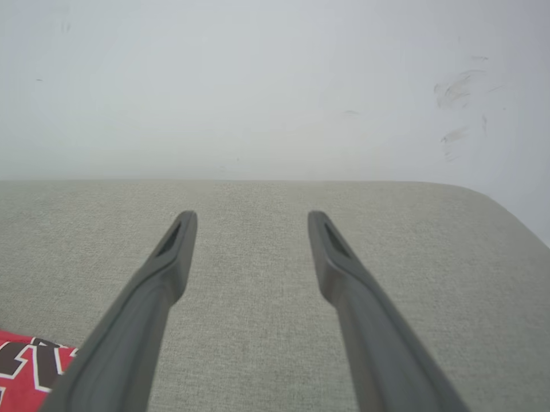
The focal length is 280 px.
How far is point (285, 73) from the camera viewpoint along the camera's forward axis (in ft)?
1.733

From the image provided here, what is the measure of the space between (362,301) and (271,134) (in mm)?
548

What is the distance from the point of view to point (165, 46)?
508mm

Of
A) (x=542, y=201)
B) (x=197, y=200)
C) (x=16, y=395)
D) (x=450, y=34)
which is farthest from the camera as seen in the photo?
(x=542, y=201)

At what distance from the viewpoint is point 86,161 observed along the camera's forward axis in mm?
642

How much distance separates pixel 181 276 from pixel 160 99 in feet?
1.886

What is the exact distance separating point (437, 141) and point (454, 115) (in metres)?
0.054

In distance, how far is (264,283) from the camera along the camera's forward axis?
277 millimetres

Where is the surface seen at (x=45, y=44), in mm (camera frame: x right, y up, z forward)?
(-463, 329, 508)

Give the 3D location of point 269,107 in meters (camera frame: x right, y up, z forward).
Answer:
(-0.012, 0.198, 0.562)

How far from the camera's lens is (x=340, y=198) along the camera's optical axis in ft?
1.358

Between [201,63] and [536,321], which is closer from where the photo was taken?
[536,321]

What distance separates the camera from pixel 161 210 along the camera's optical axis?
0.389 meters

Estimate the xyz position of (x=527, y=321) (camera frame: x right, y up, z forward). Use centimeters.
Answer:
(22.0, -10.1, 25.6)

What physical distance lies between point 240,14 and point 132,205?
379 mm

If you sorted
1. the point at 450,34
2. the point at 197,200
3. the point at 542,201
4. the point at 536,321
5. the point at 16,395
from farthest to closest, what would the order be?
the point at 542,201 > the point at 450,34 > the point at 197,200 > the point at 536,321 > the point at 16,395

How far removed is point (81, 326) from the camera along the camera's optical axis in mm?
233

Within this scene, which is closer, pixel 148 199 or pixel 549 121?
pixel 148 199

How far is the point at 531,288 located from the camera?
0.939 feet

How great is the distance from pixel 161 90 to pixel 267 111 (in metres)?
0.221

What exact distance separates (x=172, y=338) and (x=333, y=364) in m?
0.131

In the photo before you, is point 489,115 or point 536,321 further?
point 489,115

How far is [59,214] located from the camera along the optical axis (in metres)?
0.380
